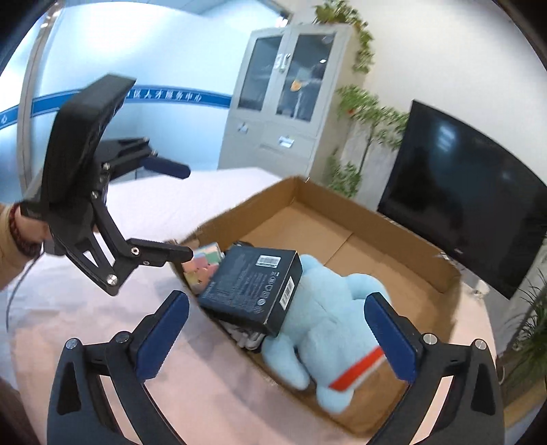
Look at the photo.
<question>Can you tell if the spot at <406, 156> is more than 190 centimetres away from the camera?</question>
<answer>no</answer>
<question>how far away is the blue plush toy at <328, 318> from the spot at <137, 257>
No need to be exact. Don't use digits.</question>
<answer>twenty-four centimetres</answer>
